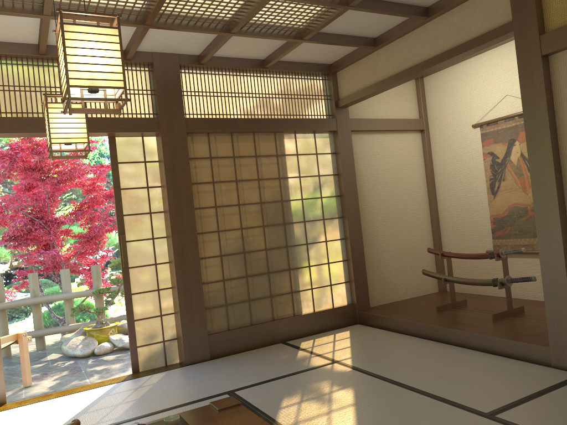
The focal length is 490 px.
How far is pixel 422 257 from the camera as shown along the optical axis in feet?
20.4

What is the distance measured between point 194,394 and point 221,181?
2.11 meters

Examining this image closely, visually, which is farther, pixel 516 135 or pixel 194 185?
pixel 516 135

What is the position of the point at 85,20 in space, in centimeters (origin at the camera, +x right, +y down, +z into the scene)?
(-81, -78, 200)

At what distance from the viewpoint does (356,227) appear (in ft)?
18.6

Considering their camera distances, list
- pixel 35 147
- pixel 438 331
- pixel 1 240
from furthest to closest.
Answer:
pixel 1 240, pixel 35 147, pixel 438 331

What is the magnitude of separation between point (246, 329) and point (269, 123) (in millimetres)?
2166

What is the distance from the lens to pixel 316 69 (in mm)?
5554

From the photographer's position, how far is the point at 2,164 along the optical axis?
20.1 ft

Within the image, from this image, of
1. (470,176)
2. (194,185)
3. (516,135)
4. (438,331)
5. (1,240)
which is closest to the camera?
(438,331)

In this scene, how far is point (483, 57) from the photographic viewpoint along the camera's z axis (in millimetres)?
5514

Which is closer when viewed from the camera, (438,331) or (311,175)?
(438,331)

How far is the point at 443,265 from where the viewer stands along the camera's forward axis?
6.29m

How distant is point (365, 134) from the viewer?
5918mm

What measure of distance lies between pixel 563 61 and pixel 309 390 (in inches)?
116

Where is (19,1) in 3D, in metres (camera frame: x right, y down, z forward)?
(-1.81, -1.45, 3.37)

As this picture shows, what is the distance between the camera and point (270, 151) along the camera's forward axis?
5.31m

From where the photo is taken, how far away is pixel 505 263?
466 centimetres

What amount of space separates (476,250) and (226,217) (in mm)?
3018

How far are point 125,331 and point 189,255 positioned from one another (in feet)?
8.09

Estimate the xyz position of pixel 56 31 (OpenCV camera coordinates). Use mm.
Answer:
(-938, -748, 2031)

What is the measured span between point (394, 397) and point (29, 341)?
145 inches

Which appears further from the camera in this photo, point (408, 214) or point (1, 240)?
point (1, 240)
